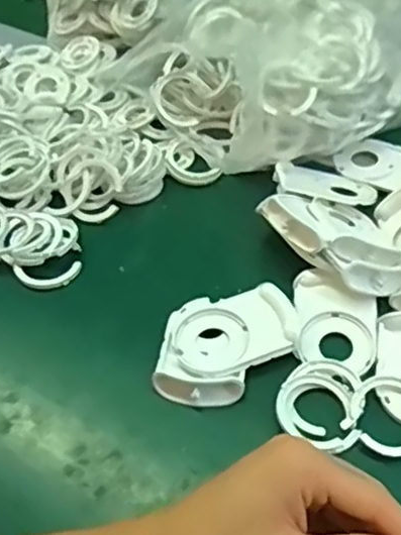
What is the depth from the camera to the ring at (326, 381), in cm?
42.0
